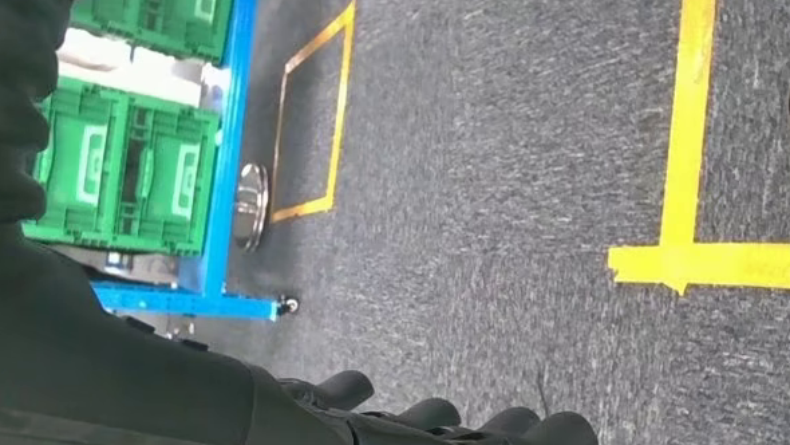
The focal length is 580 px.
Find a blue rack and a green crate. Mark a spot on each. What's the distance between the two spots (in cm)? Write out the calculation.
Blue rack: at (197, 299), depth ≈ 107.0 cm
Green crate: at (79, 162), depth ≈ 97.5 cm
Gap across the image ≈ 28.9 cm
Depth gap = 107.0 - 97.5 = 9.5 cm
Distance = sqrt(gap across the image^2 + depth gap^2) = sqrt(28.9^2 + 9.5^2) = 30.4 cm
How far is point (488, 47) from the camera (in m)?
0.683
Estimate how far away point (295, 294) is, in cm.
111.2
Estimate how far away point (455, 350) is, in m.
0.671
